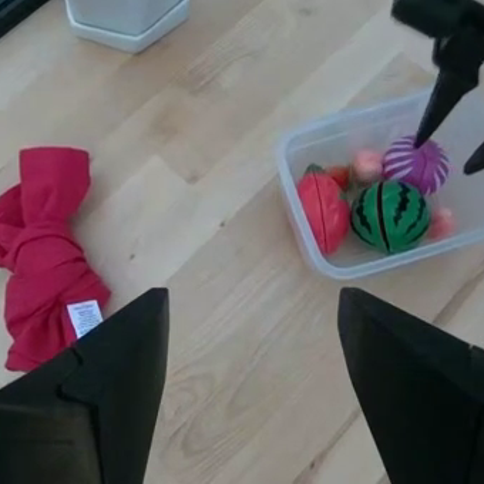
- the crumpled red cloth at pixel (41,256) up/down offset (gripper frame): down: 8.3 cm
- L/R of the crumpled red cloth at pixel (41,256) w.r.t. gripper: left
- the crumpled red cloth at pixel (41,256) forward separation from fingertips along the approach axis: 23.0 cm
